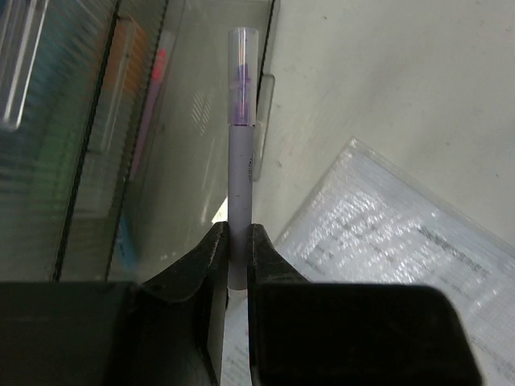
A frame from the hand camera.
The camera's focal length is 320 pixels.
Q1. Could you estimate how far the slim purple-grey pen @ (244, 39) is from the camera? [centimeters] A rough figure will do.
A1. 13 centimeters

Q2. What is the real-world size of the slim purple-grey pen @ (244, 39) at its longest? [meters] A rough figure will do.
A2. 0.11 meters

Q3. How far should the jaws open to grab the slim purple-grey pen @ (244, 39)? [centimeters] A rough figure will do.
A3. 1 centimeter

